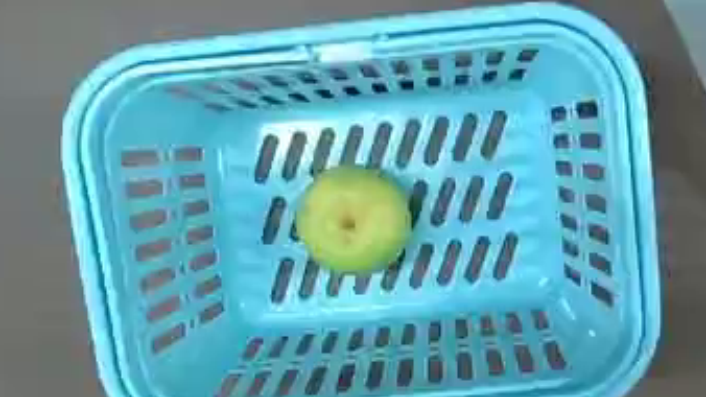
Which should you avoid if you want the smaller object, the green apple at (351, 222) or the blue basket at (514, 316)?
the blue basket
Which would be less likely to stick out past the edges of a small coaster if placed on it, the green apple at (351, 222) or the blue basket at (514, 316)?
the green apple
